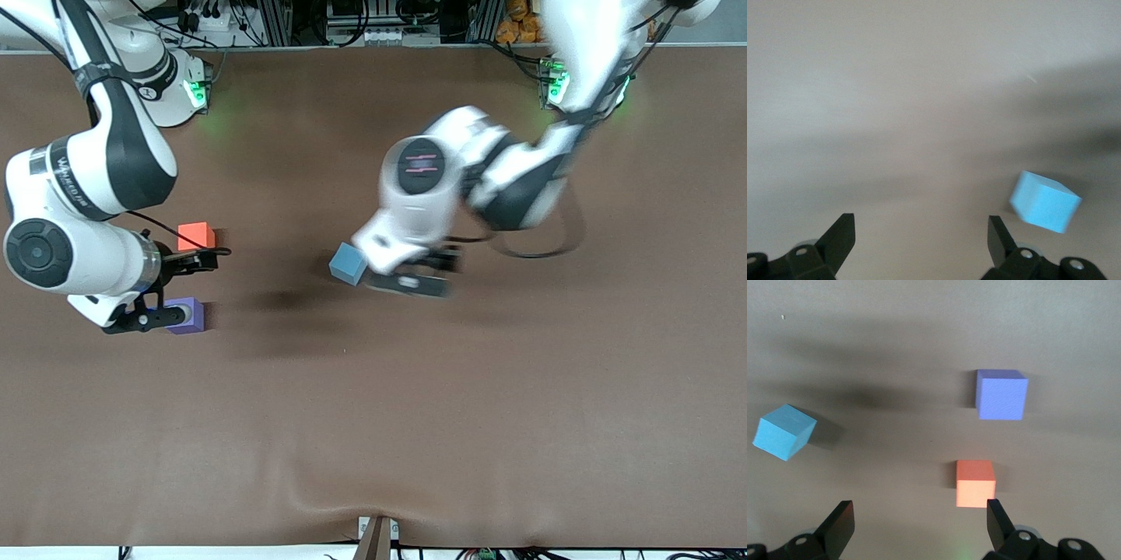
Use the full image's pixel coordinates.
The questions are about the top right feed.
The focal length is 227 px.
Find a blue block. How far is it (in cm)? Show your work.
Location: (1045, 202)
Edges: (1013, 190), (1072, 214)
Size in the image = √((1072 - 1013)² + (214 - 190)²) = 64 px
Physical size ≈ 8.9 cm
Depth = focal length × physical size / size in the image = 227 × 8.9 / 64 = 31.6 cm
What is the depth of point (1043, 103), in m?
0.339
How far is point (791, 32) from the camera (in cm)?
33.6
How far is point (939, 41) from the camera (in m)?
0.329
